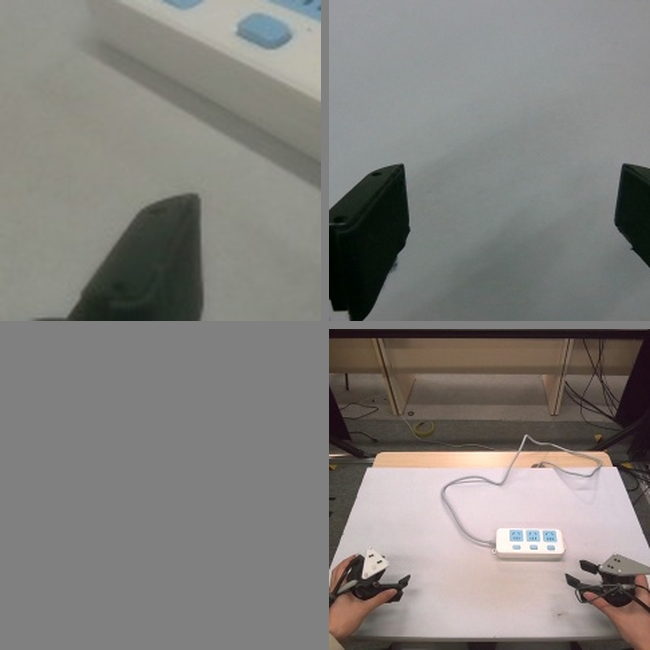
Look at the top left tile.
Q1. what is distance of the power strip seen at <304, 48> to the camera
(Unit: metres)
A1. About 0.182 m

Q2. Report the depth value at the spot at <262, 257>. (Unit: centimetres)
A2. About 16.5 cm

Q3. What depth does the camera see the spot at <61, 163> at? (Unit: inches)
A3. About 8.3 in

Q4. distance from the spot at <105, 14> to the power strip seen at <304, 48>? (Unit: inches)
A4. About 3.5 in

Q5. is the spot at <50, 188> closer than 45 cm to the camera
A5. Yes

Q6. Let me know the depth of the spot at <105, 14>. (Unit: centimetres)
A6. About 23.8 cm

